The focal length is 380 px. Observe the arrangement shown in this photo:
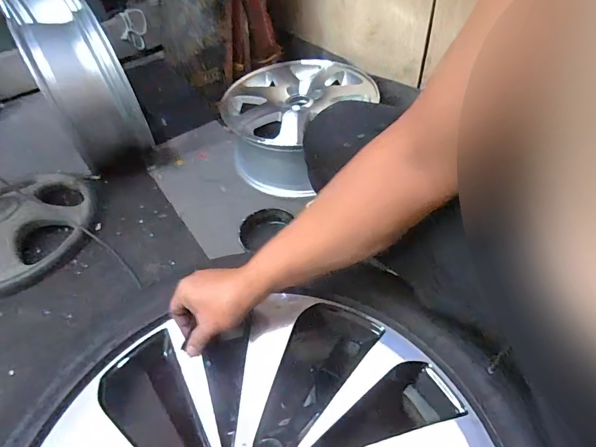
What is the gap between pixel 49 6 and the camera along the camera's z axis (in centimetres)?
106.7

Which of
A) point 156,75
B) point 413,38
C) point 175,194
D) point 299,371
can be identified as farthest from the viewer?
point 156,75

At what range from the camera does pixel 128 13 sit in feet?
4.964

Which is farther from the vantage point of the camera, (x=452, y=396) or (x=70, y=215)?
(x=70, y=215)

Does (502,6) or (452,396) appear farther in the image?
(452,396)

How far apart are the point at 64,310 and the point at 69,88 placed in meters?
0.572

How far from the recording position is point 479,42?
0.987 ft

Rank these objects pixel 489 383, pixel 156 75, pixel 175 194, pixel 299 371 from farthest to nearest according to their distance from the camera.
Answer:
pixel 156 75 → pixel 175 194 → pixel 299 371 → pixel 489 383

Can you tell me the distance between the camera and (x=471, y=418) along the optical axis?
0.416 m

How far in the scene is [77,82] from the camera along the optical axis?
0.992 metres

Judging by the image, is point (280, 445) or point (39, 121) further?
point (39, 121)

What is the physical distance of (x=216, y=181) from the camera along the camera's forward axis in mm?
1063

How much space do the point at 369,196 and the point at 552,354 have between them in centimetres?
20.5

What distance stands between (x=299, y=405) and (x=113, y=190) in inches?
33.69

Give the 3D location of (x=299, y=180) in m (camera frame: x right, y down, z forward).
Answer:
(0.003, -0.110, 0.974)

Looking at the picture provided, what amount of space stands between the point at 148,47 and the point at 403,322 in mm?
1642

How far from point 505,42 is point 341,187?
7.19 inches

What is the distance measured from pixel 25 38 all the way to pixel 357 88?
79.8 centimetres

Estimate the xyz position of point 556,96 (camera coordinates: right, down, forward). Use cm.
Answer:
(20.6, -10.1, 30.5)

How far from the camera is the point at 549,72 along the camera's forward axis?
0.299 m

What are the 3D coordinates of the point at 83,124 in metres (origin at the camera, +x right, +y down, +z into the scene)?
(-0.589, -0.273, 1.051)

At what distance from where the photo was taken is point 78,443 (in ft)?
1.429

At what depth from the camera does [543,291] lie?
335 mm
